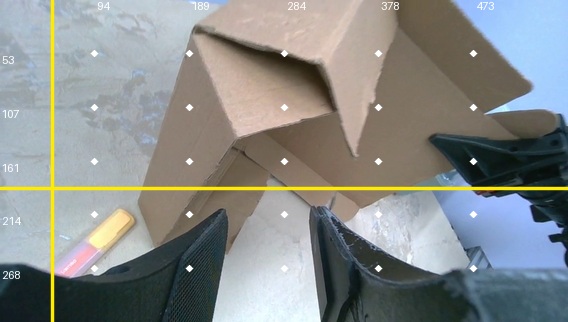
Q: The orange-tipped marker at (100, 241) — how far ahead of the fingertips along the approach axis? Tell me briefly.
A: Approx. 2 inches.
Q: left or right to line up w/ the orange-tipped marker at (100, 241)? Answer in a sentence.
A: For the orange-tipped marker at (100, 241), it's left.
